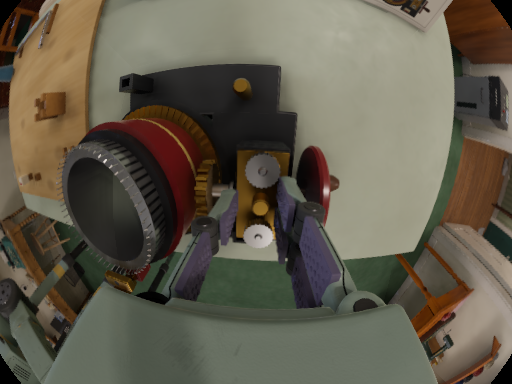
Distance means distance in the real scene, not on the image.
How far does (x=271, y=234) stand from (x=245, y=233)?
0.021m

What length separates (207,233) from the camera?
0.287ft

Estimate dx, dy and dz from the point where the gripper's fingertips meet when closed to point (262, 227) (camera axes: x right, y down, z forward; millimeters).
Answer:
(5, 14, 15)

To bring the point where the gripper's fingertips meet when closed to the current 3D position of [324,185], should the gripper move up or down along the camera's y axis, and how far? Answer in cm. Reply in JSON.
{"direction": "up", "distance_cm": 1.9}

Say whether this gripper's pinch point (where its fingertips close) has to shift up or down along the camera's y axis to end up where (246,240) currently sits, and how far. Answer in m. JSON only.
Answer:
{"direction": "down", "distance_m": 0.027}

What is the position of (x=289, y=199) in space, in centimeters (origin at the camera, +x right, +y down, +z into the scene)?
(1.8, 0.4, 10.0)

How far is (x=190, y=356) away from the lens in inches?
0.88

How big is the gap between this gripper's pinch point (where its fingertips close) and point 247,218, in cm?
3.1

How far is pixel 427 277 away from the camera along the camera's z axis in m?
1.106

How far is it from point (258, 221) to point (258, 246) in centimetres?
2.3

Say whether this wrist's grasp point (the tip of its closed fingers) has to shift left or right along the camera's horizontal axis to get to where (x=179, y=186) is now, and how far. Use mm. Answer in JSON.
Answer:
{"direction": "left", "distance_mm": 55}

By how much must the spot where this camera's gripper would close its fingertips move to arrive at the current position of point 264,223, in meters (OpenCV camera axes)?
(0.007, 0.011, 0.017)

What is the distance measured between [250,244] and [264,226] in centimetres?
2.2

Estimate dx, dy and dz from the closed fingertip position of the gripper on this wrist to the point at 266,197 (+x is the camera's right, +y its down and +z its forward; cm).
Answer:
(0.8, -1.0, 1.3)

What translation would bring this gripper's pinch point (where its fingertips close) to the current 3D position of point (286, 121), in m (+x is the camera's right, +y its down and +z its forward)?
(0.031, -0.087, 0.047)

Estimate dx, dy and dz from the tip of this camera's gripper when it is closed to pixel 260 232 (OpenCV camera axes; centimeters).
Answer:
(0.3, 1.9, 1.7)

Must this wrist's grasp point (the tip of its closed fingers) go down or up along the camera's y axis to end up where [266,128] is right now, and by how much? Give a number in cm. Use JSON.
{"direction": "up", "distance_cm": 8.0}

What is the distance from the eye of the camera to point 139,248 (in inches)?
5.38

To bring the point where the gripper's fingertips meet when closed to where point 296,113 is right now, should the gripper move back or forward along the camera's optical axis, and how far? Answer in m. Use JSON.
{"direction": "forward", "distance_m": 0.044}

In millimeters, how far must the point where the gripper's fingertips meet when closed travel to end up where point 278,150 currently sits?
52
